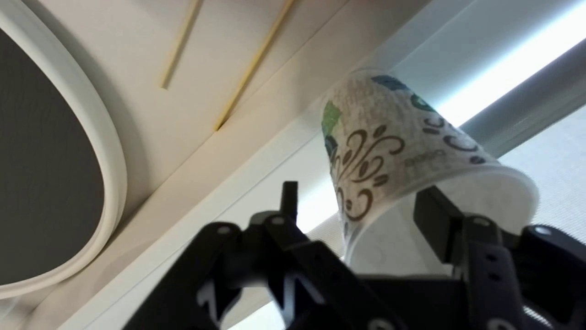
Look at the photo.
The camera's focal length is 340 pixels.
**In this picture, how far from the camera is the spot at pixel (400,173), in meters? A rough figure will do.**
0.13 meters.

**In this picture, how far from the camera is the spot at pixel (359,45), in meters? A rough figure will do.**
0.23 meters.

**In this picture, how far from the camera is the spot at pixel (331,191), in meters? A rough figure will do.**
0.28 meters.

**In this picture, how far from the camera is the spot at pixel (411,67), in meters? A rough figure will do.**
0.22 meters.

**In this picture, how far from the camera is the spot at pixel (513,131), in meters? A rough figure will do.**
0.21 meters.

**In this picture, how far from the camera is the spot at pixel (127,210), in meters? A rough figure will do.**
0.40 meters.

